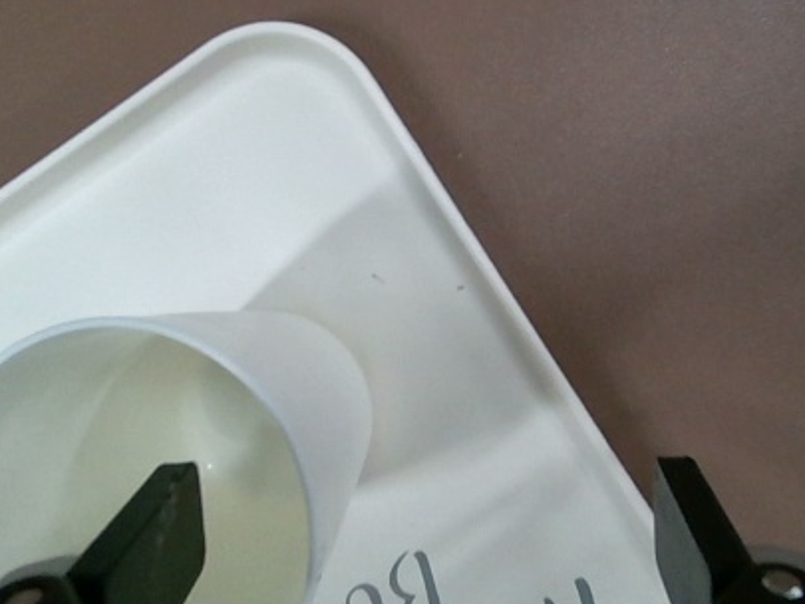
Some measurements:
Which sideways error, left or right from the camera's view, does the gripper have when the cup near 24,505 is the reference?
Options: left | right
right
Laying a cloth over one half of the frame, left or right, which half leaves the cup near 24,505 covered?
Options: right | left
left
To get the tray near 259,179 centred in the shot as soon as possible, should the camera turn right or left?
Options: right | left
left
